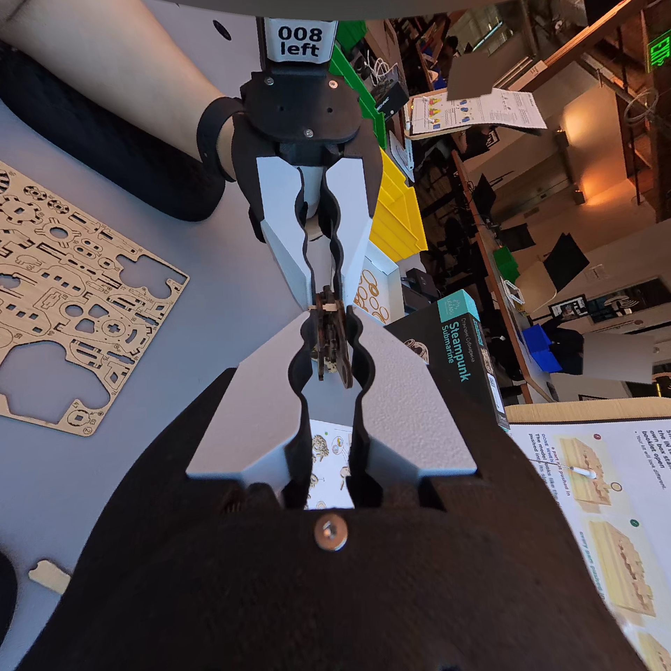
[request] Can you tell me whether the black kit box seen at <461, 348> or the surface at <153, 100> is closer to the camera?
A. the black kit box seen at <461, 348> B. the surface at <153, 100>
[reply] B
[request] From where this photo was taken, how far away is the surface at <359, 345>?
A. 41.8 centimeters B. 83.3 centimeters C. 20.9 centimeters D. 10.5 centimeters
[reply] D
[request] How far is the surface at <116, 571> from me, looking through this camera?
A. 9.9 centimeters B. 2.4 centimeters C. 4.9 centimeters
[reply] C
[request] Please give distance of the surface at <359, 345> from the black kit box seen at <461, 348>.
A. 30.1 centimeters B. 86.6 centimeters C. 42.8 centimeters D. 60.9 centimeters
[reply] A
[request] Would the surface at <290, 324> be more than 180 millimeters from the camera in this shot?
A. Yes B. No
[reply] B
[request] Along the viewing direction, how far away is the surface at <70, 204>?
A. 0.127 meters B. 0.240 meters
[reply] B
